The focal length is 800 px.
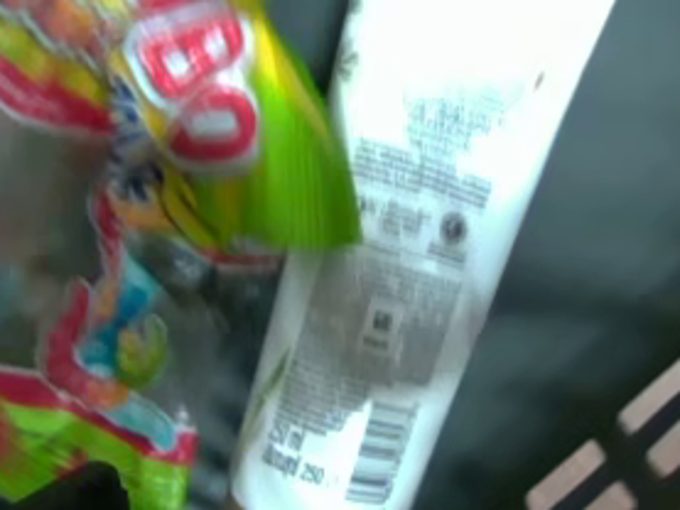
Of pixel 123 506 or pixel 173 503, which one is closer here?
pixel 123 506

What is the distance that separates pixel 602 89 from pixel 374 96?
0.069 meters

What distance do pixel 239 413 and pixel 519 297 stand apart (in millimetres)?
90

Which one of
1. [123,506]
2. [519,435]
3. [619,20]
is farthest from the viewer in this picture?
[519,435]

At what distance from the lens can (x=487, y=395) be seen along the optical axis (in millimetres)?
244

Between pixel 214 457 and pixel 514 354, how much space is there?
0.095m

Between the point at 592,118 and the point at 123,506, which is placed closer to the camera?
the point at 123,506

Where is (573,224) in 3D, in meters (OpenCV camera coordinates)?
(0.070, -0.009, 0.232)

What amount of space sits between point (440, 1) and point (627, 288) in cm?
10.2

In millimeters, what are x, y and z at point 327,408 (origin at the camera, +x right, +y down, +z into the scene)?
(-2, 42, 222)

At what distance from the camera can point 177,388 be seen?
23.9 centimetres

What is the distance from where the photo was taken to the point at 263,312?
0.238 metres

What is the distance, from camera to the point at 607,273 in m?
0.233

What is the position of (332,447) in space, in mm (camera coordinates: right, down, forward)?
(-1, 52, 223)

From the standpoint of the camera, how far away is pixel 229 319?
23.6 cm

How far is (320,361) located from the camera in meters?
0.222

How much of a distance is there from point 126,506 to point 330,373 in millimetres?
119

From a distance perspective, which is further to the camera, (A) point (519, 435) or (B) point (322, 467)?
(A) point (519, 435)

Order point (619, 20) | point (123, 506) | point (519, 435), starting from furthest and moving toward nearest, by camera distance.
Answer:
1. point (519, 435)
2. point (619, 20)
3. point (123, 506)

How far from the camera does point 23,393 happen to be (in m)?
0.238

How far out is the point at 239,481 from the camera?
0.779 feet

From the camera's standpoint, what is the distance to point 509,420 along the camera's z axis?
0.802ft

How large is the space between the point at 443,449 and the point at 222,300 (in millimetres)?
82
